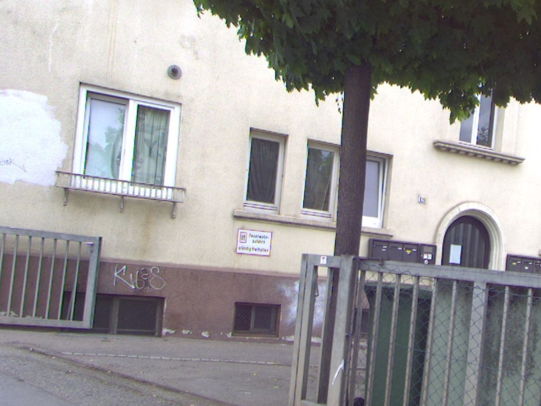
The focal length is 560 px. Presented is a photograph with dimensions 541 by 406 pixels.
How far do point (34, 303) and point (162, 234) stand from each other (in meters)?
1.67

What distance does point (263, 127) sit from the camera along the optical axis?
27.3 ft

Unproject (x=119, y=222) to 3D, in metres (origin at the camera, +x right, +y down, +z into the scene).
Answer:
(-1.90, 0.27, 7.78)

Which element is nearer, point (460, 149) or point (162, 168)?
point (162, 168)

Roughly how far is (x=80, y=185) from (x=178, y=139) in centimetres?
135

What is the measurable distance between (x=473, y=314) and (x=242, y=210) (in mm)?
5112

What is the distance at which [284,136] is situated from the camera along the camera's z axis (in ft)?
27.8

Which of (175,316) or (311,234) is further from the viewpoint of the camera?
(311,234)

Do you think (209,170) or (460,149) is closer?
(209,170)

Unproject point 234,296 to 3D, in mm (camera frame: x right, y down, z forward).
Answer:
(-483, 1251, 7991)

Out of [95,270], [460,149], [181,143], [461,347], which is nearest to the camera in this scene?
[461,347]

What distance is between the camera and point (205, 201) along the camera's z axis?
8.08 metres

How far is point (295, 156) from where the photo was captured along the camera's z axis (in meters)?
8.42

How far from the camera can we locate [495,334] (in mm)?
3244

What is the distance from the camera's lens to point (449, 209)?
29.5 feet

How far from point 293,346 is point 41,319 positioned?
3.19 meters

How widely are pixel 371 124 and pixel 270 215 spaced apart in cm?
402

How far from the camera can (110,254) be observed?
7771 millimetres

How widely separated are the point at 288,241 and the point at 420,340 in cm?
466

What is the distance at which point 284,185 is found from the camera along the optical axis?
8.34 m

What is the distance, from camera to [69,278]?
750cm

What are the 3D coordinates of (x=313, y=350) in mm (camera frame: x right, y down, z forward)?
(616, 2044, 8008)

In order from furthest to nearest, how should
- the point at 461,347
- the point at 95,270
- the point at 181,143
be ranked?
the point at 181,143, the point at 95,270, the point at 461,347
